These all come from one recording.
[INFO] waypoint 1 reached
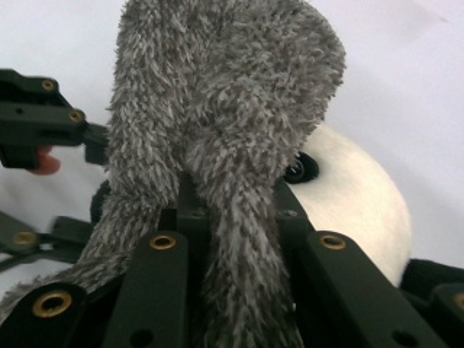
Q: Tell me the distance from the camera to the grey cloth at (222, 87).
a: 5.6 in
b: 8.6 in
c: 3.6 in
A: c: 3.6 in
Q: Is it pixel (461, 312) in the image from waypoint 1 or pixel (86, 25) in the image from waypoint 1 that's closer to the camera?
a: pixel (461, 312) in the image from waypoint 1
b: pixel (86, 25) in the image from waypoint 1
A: a: pixel (461, 312) in the image from waypoint 1
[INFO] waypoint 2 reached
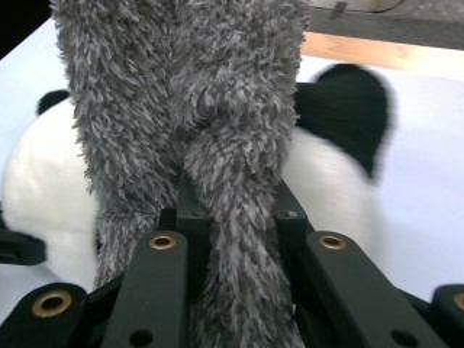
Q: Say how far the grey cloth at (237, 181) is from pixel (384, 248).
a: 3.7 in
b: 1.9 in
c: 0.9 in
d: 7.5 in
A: d: 7.5 in
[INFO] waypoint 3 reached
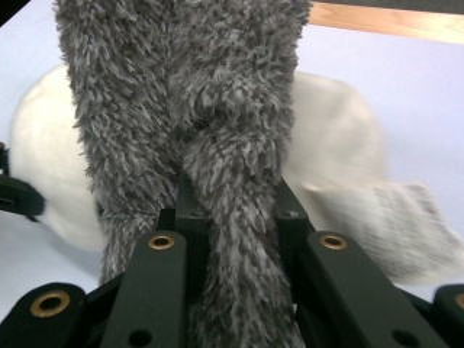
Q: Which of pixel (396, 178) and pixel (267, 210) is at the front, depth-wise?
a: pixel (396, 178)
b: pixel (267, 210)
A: b: pixel (267, 210)
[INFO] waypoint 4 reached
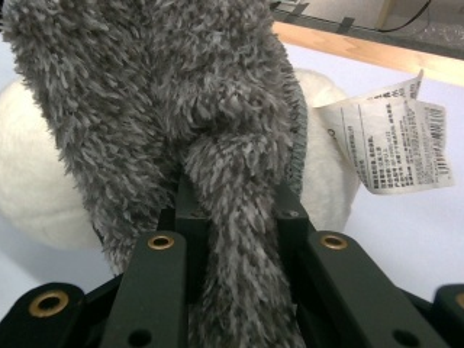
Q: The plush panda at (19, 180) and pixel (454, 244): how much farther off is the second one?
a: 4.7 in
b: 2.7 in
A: b: 2.7 in
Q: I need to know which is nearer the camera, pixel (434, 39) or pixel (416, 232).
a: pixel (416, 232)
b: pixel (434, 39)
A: a: pixel (416, 232)
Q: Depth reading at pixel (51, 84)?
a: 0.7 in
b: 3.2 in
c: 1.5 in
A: b: 3.2 in
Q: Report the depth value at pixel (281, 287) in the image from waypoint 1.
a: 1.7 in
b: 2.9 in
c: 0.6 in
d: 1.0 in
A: b: 2.9 in
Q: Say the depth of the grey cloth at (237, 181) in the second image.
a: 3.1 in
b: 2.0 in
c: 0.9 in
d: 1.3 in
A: a: 3.1 in
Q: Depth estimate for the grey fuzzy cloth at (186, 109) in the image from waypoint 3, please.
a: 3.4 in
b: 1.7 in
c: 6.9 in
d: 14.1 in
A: a: 3.4 in
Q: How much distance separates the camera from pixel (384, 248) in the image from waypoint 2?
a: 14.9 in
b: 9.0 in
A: b: 9.0 in
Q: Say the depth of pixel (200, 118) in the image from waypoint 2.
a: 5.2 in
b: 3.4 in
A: b: 3.4 in
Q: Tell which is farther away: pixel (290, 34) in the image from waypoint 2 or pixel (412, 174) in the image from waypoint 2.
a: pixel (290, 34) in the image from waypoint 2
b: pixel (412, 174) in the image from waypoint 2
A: b: pixel (412, 174) in the image from waypoint 2
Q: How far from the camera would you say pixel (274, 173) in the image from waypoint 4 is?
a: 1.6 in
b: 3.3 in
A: b: 3.3 in
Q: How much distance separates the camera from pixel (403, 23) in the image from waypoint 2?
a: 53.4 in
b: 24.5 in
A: a: 53.4 in
